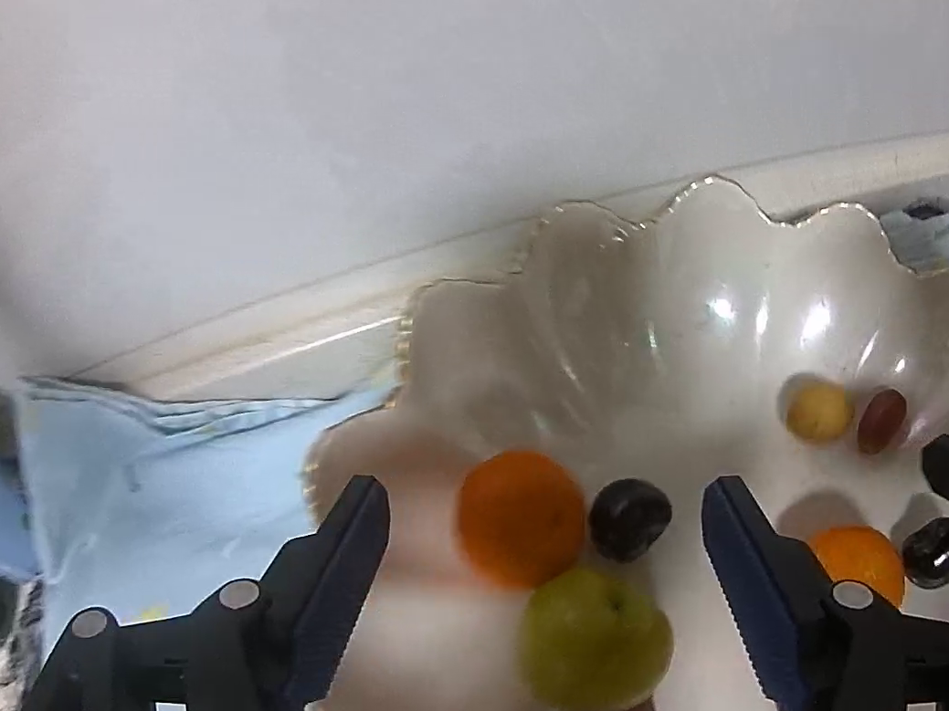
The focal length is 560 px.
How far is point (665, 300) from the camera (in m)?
0.217
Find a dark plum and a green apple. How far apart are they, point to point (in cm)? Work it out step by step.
Dark plum: at (630, 517), depth: about 17.8 cm
Green apple: at (598, 636), depth: about 13.7 cm
Offset across the image: about 2.6 cm
Depth offset = 17.8 - 13.7 = 4.1 cm
Total distance = sqrt(offset across the image^2 + depth offset^2) = sqrt(2.6^2 + 4.1^2) = 4.9 cm
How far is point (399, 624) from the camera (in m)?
0.153
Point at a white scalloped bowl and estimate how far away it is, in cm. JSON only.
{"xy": [644, 285], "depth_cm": 21.5}
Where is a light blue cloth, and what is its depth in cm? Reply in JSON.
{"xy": [123, 495], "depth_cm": 20.5}
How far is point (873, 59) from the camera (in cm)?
20.0
